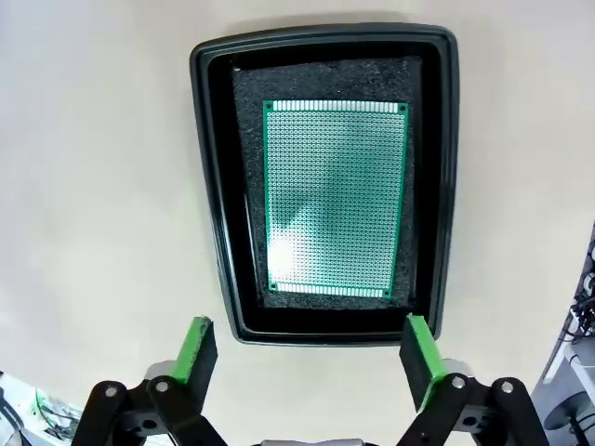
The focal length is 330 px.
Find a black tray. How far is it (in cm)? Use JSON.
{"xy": [212, 186], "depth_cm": 18.1}
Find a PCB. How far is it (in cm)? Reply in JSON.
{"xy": [335, 195], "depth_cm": 19.1}
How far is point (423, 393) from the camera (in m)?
0.097
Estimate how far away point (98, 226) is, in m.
0.234
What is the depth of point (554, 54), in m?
0.148
